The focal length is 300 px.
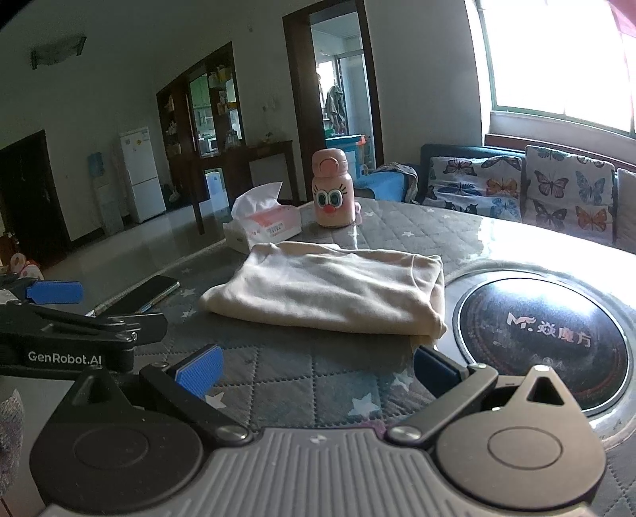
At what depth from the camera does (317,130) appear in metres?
2.62

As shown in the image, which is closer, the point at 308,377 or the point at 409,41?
the point at 308,377

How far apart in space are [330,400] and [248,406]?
70mm

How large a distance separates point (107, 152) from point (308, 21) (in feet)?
11.40

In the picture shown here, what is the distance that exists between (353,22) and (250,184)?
257.8cm

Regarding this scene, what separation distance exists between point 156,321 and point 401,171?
5.795 feet

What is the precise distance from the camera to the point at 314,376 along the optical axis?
25.7cm

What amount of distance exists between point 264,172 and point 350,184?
8.761 feet

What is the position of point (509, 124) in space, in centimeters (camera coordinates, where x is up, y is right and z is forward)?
(126.1, 158.9, 184.2)

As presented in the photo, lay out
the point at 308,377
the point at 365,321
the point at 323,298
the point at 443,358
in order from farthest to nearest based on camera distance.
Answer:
the point at 323,298, the point at 365,321, the point at 308,377, the point at 443,358

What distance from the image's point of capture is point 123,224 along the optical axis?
3.79 meters

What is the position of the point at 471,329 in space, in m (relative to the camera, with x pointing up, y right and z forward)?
(-0.057, 0.165, 0.285)

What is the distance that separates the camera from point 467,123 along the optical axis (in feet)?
5.37

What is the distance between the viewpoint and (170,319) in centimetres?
36.2

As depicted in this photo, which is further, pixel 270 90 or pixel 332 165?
pixel 270 90

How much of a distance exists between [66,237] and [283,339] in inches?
194.33

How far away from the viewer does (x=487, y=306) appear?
0.31 m

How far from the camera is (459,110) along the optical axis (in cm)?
162.7

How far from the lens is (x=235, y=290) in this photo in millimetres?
356

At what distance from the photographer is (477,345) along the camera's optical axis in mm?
263

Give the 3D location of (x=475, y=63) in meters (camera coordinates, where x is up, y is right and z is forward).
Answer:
(1.415, 1.047, 1.380)

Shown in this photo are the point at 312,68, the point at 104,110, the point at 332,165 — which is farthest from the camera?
the point at 104,110

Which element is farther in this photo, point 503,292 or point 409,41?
point 409,41
